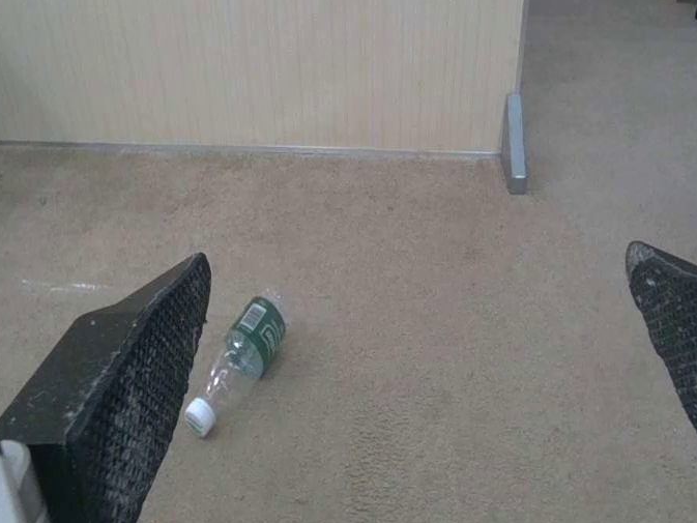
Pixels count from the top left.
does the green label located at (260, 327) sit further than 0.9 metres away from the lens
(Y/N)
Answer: N.
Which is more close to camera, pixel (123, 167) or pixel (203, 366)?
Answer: pixel (203, 366)
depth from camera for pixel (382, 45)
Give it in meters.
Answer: 0.999
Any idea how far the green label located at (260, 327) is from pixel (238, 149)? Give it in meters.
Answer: 0.564
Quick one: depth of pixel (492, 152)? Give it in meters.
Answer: 1.069
